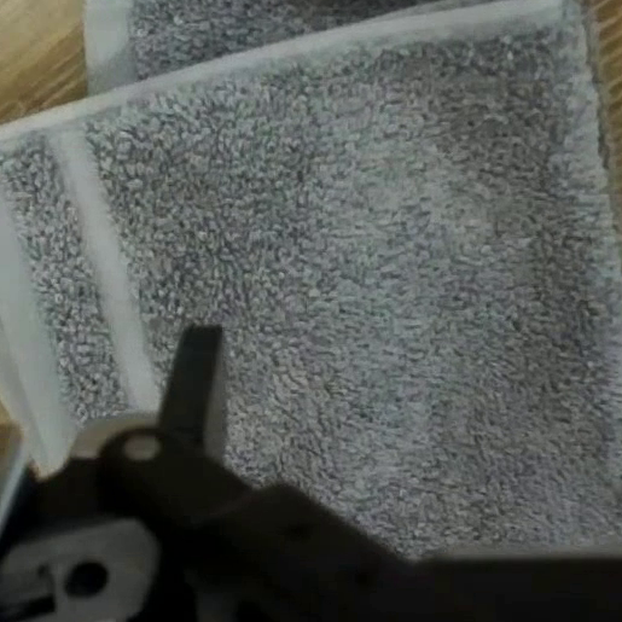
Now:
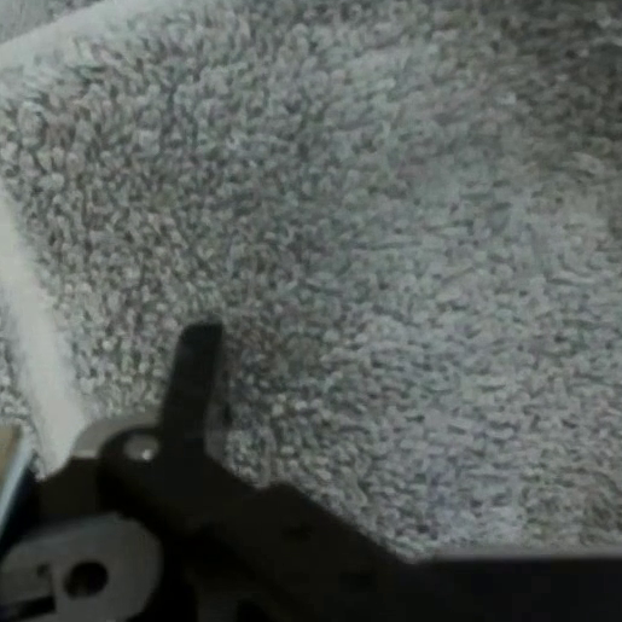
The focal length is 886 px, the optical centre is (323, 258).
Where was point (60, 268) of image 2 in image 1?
[135, 240]
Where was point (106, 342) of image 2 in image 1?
[161, 291]
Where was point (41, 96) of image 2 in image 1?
[132, 129]
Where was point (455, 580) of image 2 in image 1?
on the gripper
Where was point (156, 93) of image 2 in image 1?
[207, 133]
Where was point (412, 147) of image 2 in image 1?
[369, 176]
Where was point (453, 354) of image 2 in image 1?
[387, 318]
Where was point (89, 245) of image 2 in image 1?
[155, 227]
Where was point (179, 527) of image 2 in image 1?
on the gripper
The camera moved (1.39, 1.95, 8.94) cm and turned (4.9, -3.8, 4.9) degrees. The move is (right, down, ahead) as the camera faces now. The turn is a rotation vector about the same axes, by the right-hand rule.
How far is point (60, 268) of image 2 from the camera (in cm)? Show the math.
Match in image 1: (135, 240)
Lens distortion: small
Without the rotation = (135, 240) rotated by (-4.9, 3.8, -4.9) degrees = (198, 329)
Parallax in x = 198 - 60 = 138 px
Pixels from centre = 198 - 323 = -125 px
Depth = (focal length × move right - pixels from centre × move ahead) / parallax = (886 × 1.39 - (-125) × 8.94) / 138 = (1231.54 - (-1117.5)) / 138 = 2349.04 / 138 = 17.0 cm
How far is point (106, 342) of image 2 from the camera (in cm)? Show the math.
Match in image 1: (161, 291)
Lens distortion: small
Without the rotation = (161, 291) rotated by (-4.9, 3.8, -4.9) degrees = (227, 378)
Parallax in x = 227 - 106 = 121 px
Pixels from centre = 227 - 323 = -96 px
Depth = (focal length × move right - pixels from centre × move ahead) / parallax = (886 × 1.39 - (-96) × 8.94) / 121 = (1231.54 - (-858.24)) / 121 = 2089.78 / 121 = 17.3 cm
